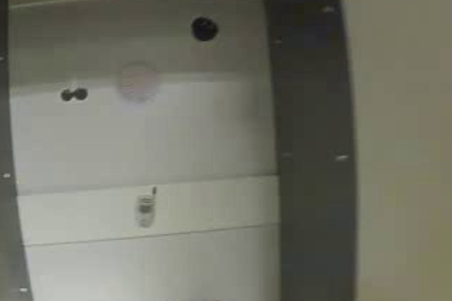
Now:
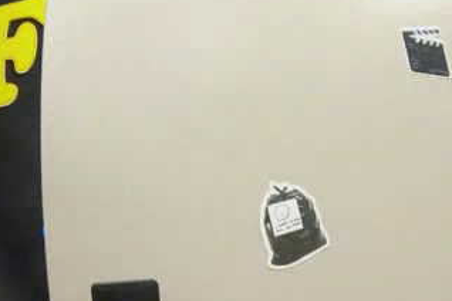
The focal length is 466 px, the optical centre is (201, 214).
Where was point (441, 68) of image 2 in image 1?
moved
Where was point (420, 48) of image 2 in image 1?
moved
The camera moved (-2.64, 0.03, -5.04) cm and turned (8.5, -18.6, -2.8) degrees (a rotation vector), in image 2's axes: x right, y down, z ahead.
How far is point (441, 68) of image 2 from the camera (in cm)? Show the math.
In image 1: it moved, so can't triangulate
Depth ≈ 29.7 cm
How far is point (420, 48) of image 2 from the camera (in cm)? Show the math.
In image 1: it moved, so can't triangulate
Depth ≈ 29.1 cm
